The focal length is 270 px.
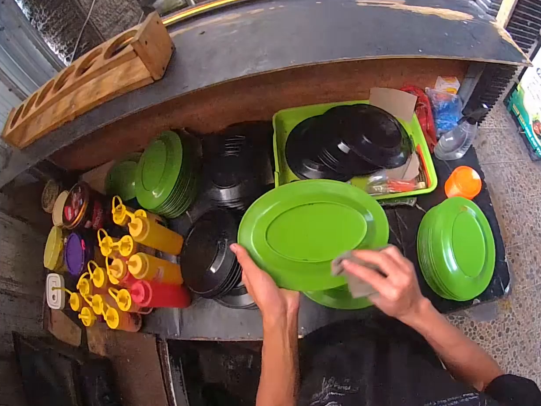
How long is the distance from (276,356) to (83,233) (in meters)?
0.637

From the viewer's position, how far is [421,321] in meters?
0.345

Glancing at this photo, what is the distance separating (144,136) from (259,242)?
581 mm

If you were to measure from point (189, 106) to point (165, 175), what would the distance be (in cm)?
20.3

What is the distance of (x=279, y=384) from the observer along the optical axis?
0.360 meters

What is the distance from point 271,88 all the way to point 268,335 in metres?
0.552

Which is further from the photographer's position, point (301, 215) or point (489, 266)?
point (489, 266)

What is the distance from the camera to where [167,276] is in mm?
602

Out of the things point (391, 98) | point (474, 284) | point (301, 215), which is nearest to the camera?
point (301, 215)

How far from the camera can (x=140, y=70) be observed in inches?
17.14

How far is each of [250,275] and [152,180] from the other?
0.467m

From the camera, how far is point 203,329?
0.630 metres

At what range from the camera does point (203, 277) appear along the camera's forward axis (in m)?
0.608

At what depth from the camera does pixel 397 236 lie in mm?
598

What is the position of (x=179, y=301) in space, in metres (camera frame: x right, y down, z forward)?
(-0.250, 0.255, 0.653)

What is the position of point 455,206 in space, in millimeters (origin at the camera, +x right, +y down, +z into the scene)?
(434, 6, 527)

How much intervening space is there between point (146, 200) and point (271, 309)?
49.9 cm

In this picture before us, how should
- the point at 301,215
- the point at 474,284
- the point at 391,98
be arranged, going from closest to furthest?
1. the point at 301,215
2. the point at 474,284
3. the point at 391,98

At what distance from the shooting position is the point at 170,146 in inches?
28.03

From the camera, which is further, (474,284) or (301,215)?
(474,284)

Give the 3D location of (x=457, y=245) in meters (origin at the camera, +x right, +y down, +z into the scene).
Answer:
(0.405, 0.095, 0.478)

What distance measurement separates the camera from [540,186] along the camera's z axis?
1133mm
